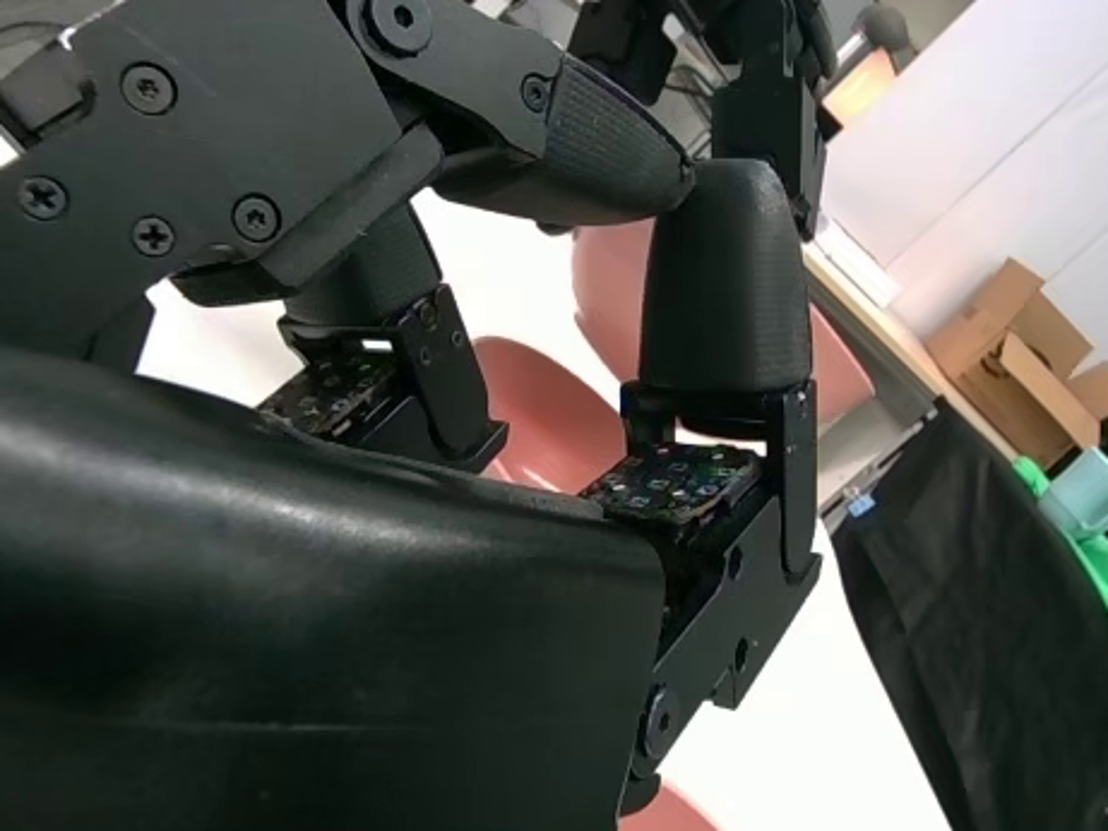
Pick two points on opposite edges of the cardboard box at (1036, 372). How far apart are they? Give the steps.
True span ≈ 40.6 cm
Edge pixels: (970, 302), (1100, 440)
Span in the image = sqrt((1100 - 970)^2 + (440 - 302)^2) = 190 px
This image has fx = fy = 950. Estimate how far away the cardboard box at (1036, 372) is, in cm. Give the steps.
Distance from the camera = focal length * true span / span in the image = 950 * 40.6 / 190 = 203.0 cm
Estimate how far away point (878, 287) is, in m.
2.03
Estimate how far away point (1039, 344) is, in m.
2.13
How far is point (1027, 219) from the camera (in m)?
2.16
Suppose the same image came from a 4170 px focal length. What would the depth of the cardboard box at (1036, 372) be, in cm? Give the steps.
Distance from the camera = focal length * true span / span in the image = 4170 * 40.6 / 190 = 891.1 cm
